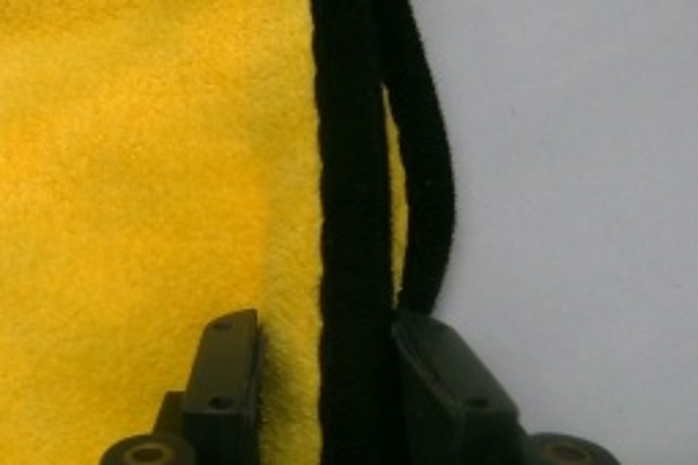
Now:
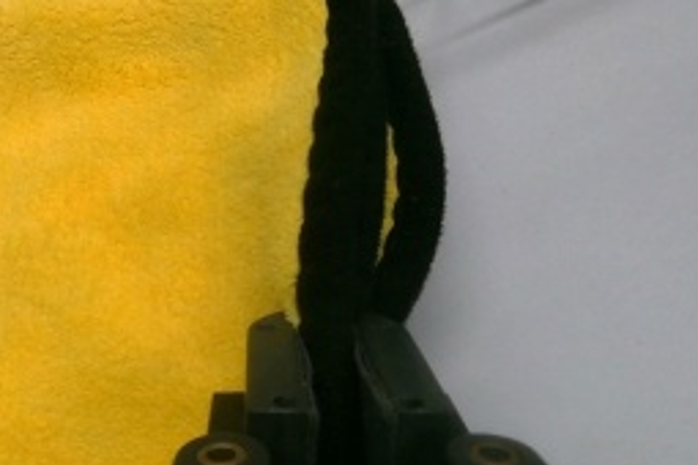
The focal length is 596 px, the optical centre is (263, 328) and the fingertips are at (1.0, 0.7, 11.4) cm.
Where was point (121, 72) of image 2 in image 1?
[64, 4]
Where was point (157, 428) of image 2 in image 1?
[120, 413]
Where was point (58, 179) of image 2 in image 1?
out of view
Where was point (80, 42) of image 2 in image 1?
out of view
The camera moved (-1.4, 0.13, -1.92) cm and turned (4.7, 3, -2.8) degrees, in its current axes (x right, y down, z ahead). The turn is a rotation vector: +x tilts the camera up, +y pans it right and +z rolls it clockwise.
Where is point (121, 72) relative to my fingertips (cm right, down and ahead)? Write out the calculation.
Same point in image 1: (64, 4)
Lens distortion: small
Corrected for the turn = (64, 4) rotated by (-4.7, -3, 2.8) degrees = (52, 50)
Parallax in x = 52 − 121 = -69 px
Pixels from centre = 52 − 263 = -211 px
Depth = (focal length × move right − pixels from centre × move ahead) / parallax = (596 × (-1.4) − (-211) × (-1.92)) / (-69) = (-834.4 − 405.12) / (-69) = -1239.52 / (-69) = 18.0 cm
Right of the camera = (x − centre x) × depth / focal length = (121 − 263) × 18.0 / 596 = -4.3 cm
Down from the camera = (y − centre y) × depth / focal length = (72 − 328) × 18.0 / 596 = -7.7 cm
From the fingertips = (right, down, depth) − fingertips = (-4.3, -7.7, 18.0) − (1.0, 0.7, 11.4) = (-5.3, -8.4, 6.6) cm
Between the fingers? no
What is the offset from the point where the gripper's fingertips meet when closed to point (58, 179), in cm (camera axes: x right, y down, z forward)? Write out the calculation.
Same point in image 1: out of view, so can't triangulate
Depth by eye ≈ 16.6 cm
Right of the camera = (x − centre x) × depth / focal length = (58 − 263) × 16.6 / 596 = -5.7 cm
Down from the camera = (y − centre y) × depth / focal length = (179 − 328) × 16.6 / 596 = -4.2 cm
From the fingertips = (right, down, depth) − fingertips = (-5.7, -4.2, 16.6) − (1.0, 0.7, 11.4) = (-6.7, -4.9, 5.2) cm
Between the fingers? no
